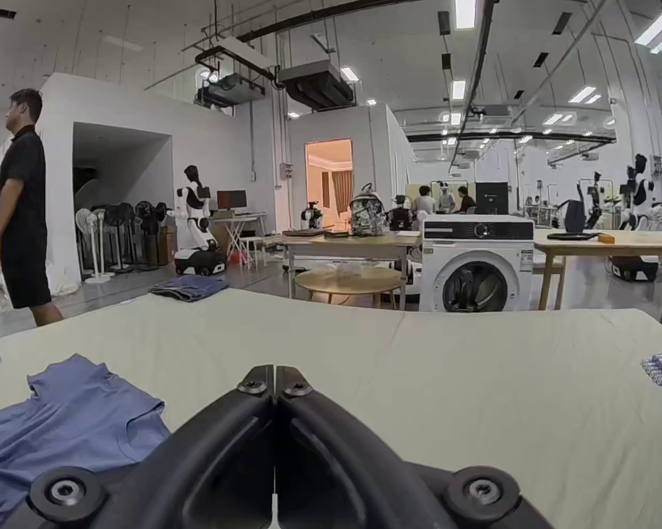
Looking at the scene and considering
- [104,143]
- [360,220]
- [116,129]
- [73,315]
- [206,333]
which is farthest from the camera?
[104,143]

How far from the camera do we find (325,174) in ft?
22.671

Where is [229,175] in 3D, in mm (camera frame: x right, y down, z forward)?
(-2167, -1913, 6025)

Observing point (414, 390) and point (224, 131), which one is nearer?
point (414, 390)

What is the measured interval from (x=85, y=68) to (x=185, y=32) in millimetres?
2573

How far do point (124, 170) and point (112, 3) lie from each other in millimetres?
3754

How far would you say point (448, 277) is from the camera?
1505 millimetres

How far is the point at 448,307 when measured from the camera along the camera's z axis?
5.091 ft

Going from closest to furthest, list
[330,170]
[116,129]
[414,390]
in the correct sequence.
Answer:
[414,390], [116,129], [330,170]

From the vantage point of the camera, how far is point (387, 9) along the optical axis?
5064 millimetres

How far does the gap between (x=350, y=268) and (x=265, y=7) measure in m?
6.061

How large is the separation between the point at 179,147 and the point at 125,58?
11.942 ft

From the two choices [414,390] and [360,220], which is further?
[360,220]

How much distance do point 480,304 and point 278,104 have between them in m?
6.336

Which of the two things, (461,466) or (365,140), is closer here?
(461,466)

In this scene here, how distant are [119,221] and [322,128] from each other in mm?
4806

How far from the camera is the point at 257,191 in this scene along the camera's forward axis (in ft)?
21.197

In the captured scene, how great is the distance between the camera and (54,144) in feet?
8.515

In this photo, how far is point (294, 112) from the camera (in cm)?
669.1

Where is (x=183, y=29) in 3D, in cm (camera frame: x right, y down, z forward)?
(-320.2, -549.2, 495.4)

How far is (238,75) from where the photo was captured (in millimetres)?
4891

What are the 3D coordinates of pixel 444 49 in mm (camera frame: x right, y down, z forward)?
(3400, -5650, 6529)

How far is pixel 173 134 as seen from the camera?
4580 mm
